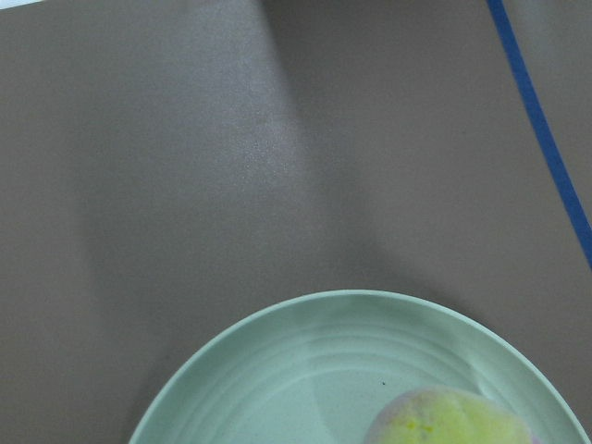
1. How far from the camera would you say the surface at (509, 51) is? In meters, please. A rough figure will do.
The depth is 0.28 m.
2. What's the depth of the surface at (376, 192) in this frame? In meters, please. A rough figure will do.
I'd say 0.25 m.
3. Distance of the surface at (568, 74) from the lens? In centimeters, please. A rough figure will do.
Estimated at 27 cm.
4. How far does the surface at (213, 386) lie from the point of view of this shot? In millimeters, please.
Looks like 211 mm.
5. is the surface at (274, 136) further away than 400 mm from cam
no
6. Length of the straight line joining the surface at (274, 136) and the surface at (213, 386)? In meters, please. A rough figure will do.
It's about 0.14 m.
